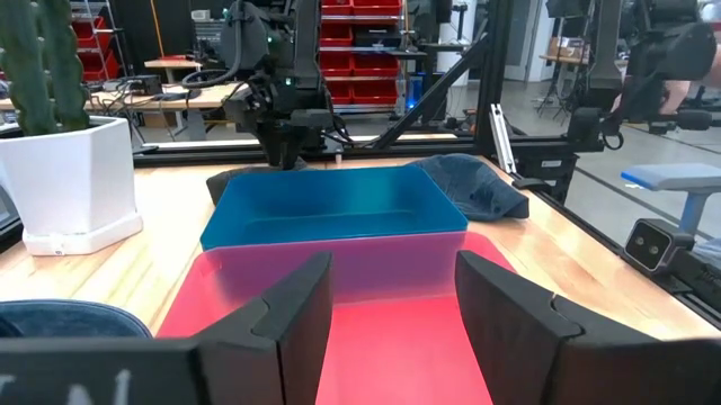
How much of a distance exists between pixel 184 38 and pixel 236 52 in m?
4.92

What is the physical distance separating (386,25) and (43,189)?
16.213ft

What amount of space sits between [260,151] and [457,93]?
471mm

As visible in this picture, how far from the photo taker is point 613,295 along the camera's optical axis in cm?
37.2

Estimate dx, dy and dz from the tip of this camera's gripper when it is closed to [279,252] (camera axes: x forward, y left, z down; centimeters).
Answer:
(21.8, 8.5, 2.2)

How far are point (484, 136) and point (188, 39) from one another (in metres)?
4.86

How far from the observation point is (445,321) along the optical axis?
1.108 feet

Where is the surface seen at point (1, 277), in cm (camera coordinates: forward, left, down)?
(39.5, 39.5, 7.7)

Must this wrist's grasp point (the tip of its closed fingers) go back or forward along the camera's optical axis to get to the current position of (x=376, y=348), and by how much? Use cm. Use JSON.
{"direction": "forward", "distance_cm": 19.8}

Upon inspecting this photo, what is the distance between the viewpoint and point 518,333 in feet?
0.23

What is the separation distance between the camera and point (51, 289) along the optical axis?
0.38 meters

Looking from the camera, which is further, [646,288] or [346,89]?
[346,89]

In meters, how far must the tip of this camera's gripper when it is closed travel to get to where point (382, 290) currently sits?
0.26

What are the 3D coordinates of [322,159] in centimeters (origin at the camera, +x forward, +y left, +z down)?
(76.2, 8.5, -9.9)

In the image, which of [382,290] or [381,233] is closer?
[382,290]

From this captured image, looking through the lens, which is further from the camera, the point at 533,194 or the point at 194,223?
the point at 533,194

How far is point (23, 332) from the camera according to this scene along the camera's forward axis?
27.5cm

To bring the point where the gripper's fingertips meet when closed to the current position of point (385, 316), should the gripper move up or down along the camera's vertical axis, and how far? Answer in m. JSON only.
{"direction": "down", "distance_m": 0.084}

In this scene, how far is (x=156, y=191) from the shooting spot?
0.61 m

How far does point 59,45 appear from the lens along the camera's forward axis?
384 millimetres

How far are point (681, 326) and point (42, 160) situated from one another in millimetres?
656

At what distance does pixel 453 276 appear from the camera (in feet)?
1.21

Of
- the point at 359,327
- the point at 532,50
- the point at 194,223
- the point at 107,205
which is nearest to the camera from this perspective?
the point at 359,327

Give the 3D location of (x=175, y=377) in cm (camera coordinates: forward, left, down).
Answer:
(3.5, 1.8, 1.7)

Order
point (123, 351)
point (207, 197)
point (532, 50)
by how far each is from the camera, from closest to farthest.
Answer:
point (123, 351) → point (207, 197) → point (532, 50)

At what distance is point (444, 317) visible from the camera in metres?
0.34

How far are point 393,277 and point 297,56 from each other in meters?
0.34
